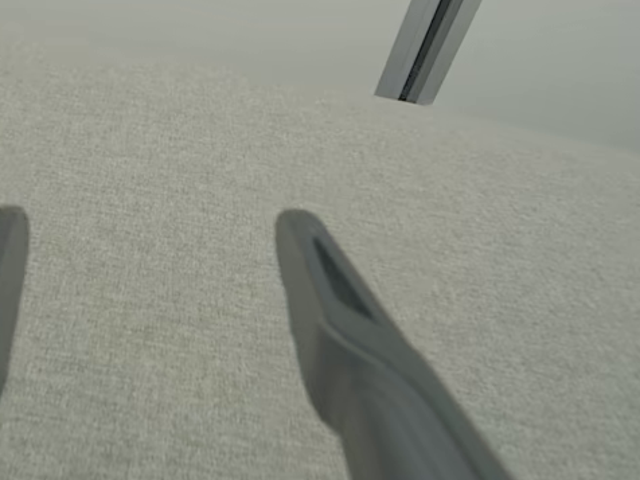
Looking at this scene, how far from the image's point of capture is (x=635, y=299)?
12.65 inches

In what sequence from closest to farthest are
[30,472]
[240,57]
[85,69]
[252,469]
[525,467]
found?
[30,472]
[252,469]
[525,467]
[85,69]
[240,57]

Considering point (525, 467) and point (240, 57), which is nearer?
point (525, 467)

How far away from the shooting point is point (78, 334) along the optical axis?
0.206 m

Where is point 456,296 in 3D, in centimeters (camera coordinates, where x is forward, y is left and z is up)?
(28.2, -5.2, -2.2)

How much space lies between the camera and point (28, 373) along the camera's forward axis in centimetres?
18.8

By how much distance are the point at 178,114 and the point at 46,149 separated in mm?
86

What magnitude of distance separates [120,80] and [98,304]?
0.199 meters

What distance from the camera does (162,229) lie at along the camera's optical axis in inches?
10.29

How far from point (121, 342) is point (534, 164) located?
28.9 centimetres

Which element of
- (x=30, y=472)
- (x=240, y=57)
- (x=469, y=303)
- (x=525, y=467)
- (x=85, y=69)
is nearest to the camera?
(x=30, y=472)

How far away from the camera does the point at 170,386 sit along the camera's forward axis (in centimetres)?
20.3

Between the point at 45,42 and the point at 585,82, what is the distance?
2.051 feet

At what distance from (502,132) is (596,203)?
0.079 m

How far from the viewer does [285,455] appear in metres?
0.200

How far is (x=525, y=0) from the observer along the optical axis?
2.430 feet

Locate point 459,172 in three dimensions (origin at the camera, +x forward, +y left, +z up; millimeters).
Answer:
(379, -73, 37)

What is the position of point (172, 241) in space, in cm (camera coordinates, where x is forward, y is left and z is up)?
(25.6, 5.8, -0.1)

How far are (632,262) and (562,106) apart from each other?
1.717ft

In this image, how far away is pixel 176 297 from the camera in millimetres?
233

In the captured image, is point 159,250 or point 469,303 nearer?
point 159,250

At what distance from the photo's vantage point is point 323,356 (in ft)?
0.278

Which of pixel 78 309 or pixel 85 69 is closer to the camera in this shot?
pixel 78 309
